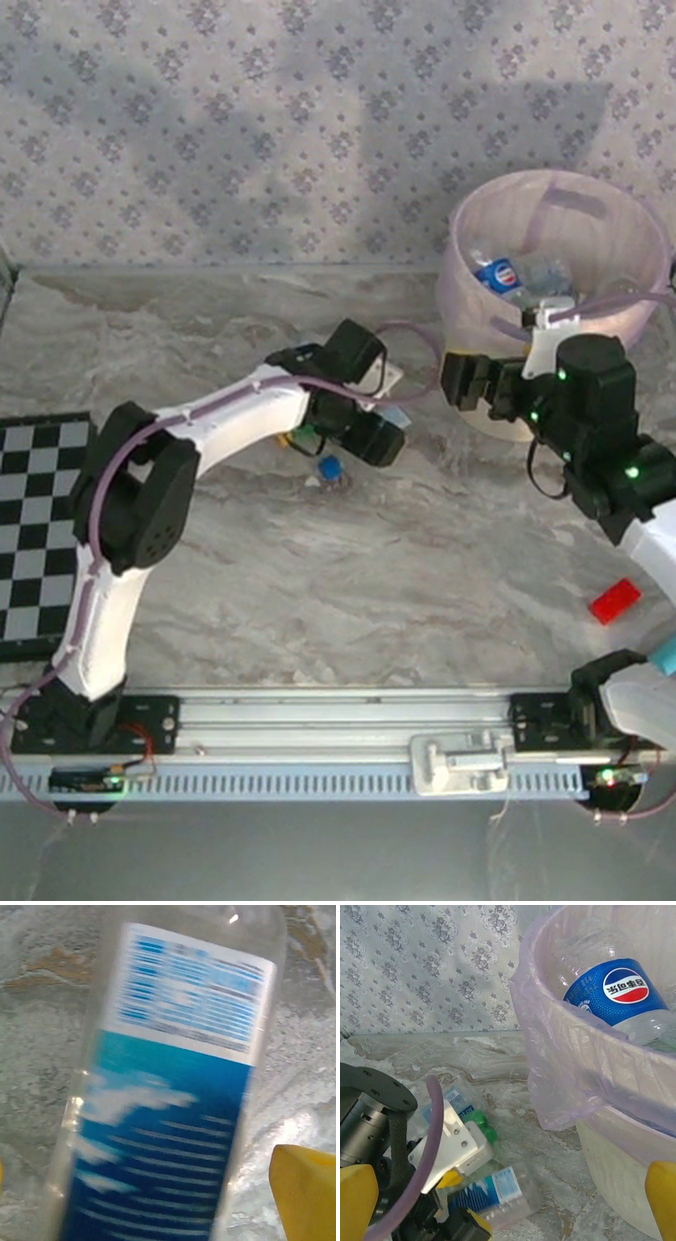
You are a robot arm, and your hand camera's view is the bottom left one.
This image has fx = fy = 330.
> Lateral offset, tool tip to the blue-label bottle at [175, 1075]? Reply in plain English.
Lining my fingers up with the blue-label bottle at [175, 1075] takes a sideways move of 10 mm right.
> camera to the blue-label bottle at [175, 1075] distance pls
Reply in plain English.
The blue-label bottle at [175, 1075] sits 77 mm from the camera.
